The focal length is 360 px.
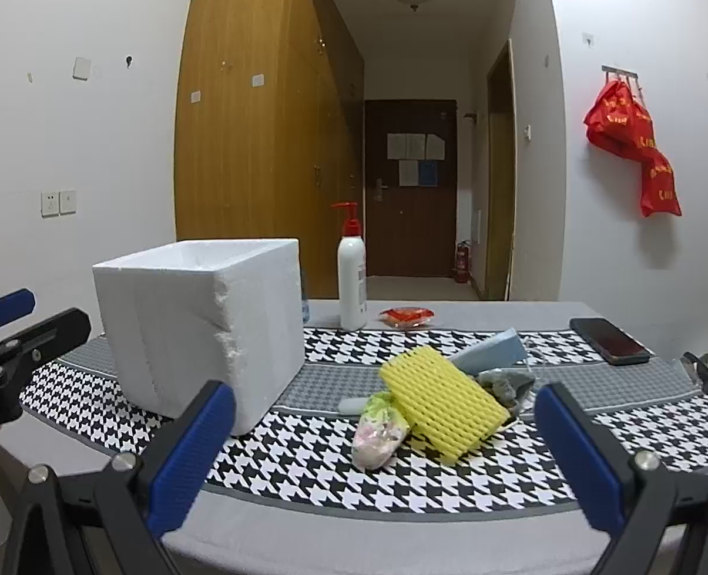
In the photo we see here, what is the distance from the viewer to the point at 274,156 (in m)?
1.553

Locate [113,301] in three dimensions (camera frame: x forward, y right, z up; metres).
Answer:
(0.304, -0.244, -0.015)

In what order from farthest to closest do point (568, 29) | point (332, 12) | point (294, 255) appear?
point (332, 12) → point (568, 29) → point (294, 255)

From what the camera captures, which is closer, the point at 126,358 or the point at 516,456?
the point at 516,456

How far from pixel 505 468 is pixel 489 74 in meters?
3.084

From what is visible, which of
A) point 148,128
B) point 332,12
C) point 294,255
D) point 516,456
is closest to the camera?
point 516,456

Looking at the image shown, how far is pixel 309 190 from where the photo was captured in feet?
6.911

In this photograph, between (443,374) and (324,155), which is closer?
(443,374)

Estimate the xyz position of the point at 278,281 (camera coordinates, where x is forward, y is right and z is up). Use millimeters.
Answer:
(377, -80, 6)

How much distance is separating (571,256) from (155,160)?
1.964 m

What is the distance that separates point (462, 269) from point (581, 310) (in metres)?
3.305

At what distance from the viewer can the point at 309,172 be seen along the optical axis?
209.4cm

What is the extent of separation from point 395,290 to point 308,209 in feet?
5.722

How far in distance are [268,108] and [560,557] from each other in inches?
69.41

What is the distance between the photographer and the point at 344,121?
2854 mm

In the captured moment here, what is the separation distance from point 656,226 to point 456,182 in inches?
109.33

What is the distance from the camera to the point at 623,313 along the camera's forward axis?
51.66 inches

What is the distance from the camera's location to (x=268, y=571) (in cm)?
16.8

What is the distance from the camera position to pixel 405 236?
4060 millimetres

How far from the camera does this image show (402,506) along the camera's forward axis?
8.90 inches

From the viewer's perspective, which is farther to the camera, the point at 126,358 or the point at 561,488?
the point at 126,358

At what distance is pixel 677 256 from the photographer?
3.906 ft

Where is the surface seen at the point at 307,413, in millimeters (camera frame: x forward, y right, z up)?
(354, -49, -130)
